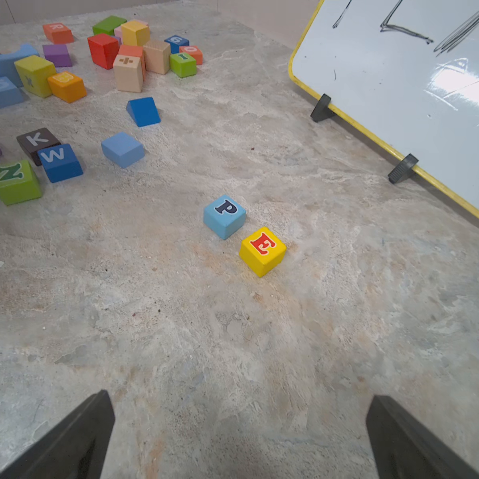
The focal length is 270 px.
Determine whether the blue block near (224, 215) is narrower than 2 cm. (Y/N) N
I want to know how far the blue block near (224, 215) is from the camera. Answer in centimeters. 24.6 cm
